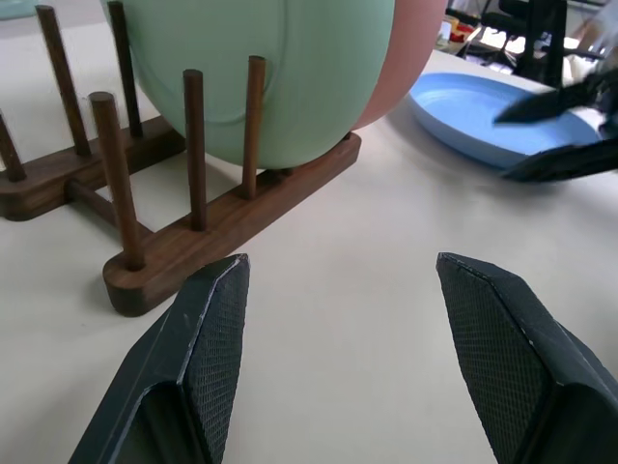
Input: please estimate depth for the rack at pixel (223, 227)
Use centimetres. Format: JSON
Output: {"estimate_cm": 21}
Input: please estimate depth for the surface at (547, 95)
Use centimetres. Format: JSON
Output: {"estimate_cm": 32}
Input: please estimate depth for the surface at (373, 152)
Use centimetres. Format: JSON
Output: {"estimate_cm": 33}
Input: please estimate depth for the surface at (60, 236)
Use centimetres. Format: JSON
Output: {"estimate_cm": 20}
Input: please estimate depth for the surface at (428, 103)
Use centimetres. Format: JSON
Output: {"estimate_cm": 42}
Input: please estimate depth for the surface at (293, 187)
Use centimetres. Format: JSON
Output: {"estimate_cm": 25}
